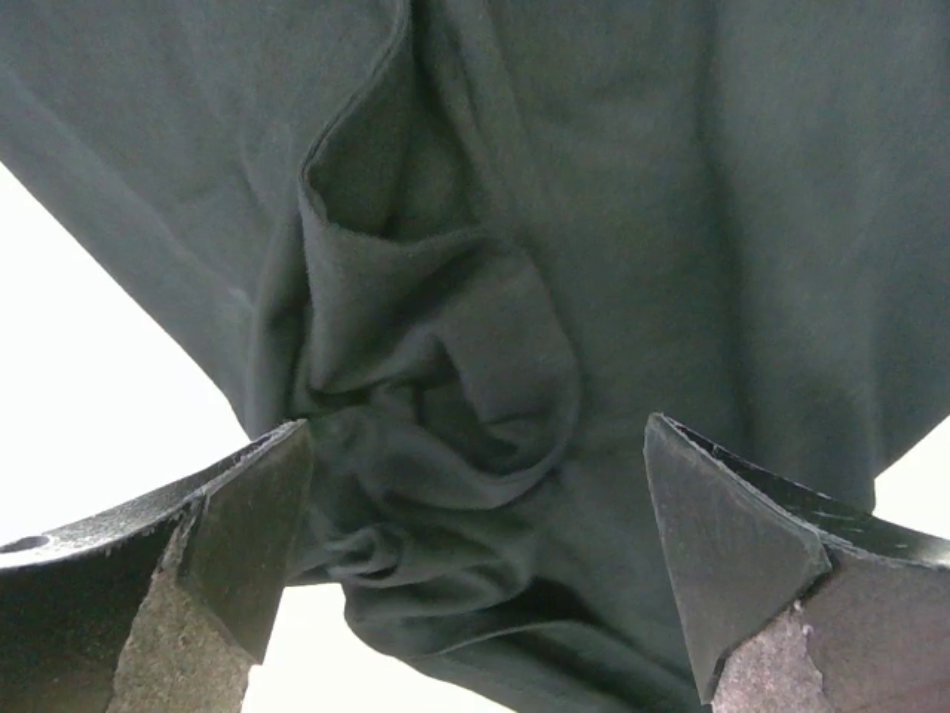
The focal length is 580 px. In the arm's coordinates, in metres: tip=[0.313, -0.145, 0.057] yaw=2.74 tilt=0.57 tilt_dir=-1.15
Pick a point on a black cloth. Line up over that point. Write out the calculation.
Black cloth: pixel (469, 233)
Where the gripper would land: (499, 403)
Gap right in the picture ≈ -0.008 m
Gap up in the picture ≈ 0.047 m
Picture right, in the arm's axes = (cos(yaw), sin(yaw)) = (cos(2.74), sin(2.74)) = (-0.920, 0.391)
Picture up, in the arm's axes = (-sin(yaw), cos(yaw)) = (-0.391, -0.920)
Move = gap right × picture right + gap up × picture up = -0.008 × (-0.920, 0.391) + 0.047 × (-0.391, -0.920) = (-0.011, -0.046) m
Target = tip + move = (0.313, -0.145) + (-0.011, -0.046) = (0.302, -0.191) m
Length of the move = √((-0.011)² + (-0.046)²) = 0.047 m
Lined up before moving (within 0.02 m)? 0.047 ≥ 0.02, so no
